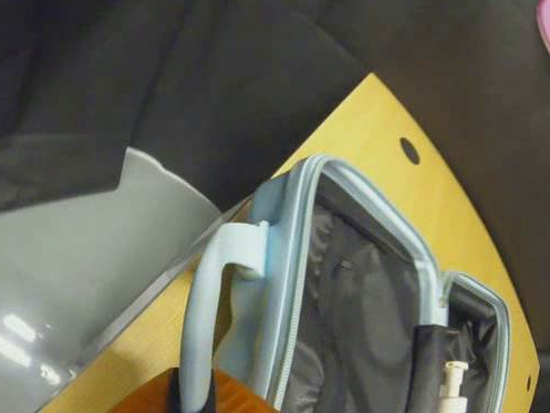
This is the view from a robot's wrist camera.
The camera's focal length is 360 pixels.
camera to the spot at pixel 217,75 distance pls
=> 0.774 m
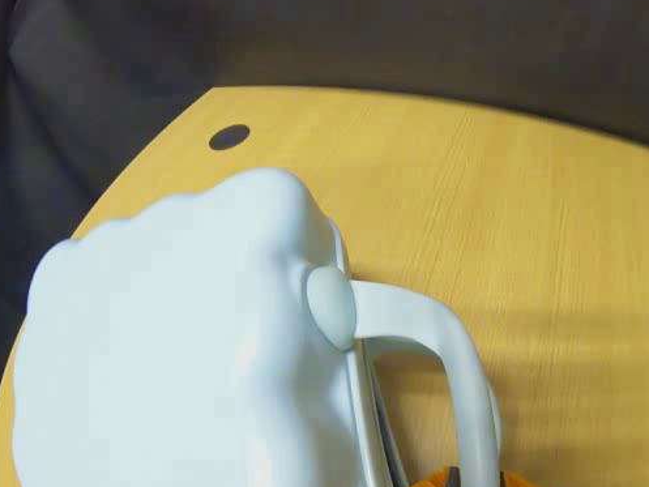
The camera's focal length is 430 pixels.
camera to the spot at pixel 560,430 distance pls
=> 0.244 m
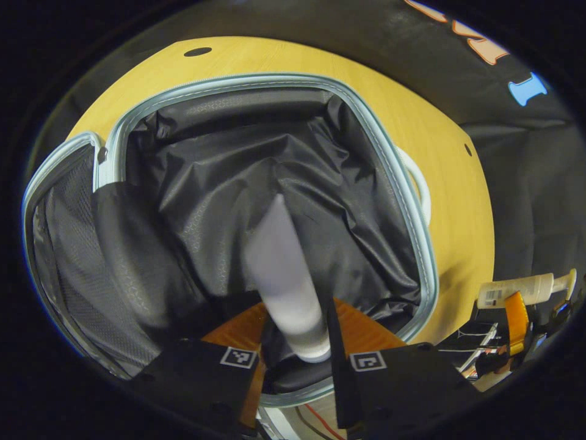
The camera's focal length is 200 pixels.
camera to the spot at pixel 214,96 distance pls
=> 0.125 m
